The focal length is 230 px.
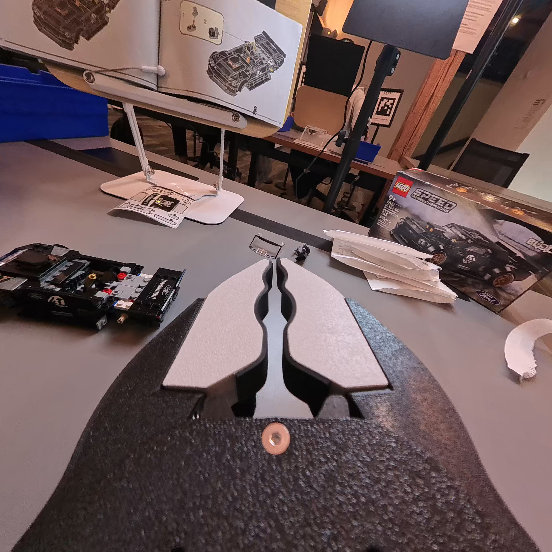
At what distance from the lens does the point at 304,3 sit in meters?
0.311

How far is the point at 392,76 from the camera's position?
395.3 cm

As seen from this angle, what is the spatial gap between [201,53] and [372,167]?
4.642 feet

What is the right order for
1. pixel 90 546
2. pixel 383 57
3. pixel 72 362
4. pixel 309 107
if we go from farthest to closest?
pixel 309 107, pixel 383 57, pixel 72 362, pixel 90 546

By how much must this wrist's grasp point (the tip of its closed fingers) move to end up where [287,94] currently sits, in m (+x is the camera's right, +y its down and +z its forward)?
(0.017, -0.260, 0.198)

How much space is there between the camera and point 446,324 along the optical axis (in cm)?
33.1

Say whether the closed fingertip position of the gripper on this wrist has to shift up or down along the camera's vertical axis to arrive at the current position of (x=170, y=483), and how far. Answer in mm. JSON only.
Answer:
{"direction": "down", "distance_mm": 47}

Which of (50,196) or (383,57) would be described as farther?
(383,57)

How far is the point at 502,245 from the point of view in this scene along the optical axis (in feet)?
1.148

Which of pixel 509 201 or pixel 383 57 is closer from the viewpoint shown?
pixel 509 201

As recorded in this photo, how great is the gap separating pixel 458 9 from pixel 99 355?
0.642 metres

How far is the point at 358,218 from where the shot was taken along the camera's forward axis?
100.65 inches

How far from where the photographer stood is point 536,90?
3265mm

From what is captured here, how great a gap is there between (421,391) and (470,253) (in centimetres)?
43.3

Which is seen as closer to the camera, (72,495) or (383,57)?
(72,495)

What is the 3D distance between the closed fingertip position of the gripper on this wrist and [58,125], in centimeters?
71.5

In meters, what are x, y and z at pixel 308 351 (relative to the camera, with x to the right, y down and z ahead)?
(0.010, 0.024, 0.073)

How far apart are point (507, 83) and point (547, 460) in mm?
6196

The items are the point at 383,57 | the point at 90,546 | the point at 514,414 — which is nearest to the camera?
the point at 90,546

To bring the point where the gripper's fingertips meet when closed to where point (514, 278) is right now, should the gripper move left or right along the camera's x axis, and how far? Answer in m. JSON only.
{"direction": "right", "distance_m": 0.363}

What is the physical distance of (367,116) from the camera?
475 mm

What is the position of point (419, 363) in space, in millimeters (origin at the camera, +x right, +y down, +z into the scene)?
(43, 26, 70)

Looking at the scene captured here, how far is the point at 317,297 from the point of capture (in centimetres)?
9.7

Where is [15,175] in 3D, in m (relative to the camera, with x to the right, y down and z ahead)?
(-0.422, -0.163, 0.375)

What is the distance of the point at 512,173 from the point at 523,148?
230.1cm

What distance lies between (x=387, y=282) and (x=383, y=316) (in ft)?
0.254

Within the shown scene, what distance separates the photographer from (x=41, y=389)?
6.40 inches
